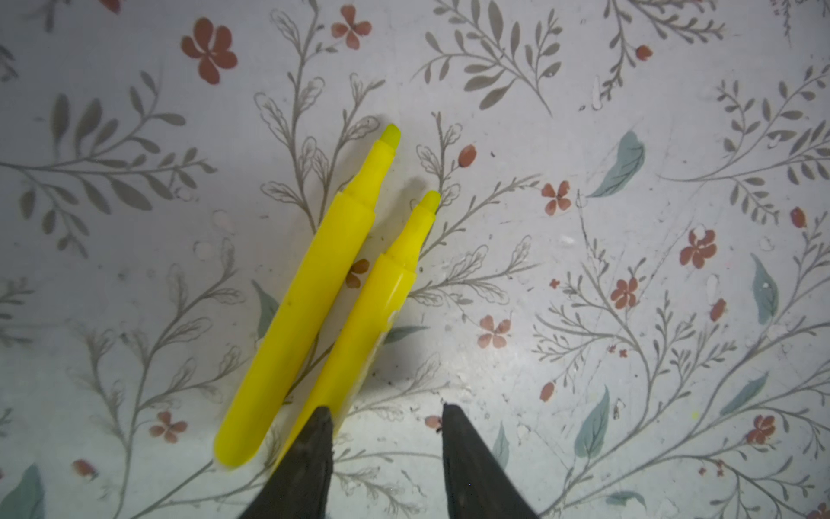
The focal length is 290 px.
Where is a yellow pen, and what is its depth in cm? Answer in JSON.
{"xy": [341, 235], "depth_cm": 9.1}
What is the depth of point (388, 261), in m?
0.10
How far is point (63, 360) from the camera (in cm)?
9.8
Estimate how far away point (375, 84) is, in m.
0.09
